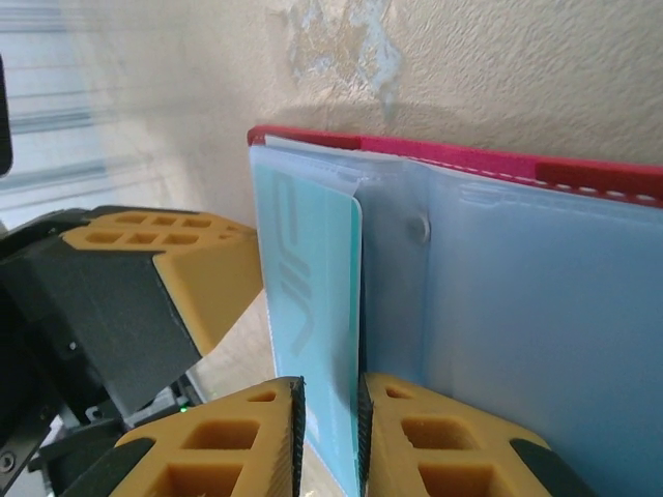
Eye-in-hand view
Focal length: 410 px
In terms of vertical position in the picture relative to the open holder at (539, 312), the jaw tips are further down.
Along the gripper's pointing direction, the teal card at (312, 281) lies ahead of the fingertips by 1.6 centimetres.
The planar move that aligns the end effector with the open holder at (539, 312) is 3.1 centimetres to the right and 3.7 centimetres up.
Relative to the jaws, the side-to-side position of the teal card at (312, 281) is 0.5 centimetres to the left.
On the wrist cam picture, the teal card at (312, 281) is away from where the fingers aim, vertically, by 2.0 centimetres up.
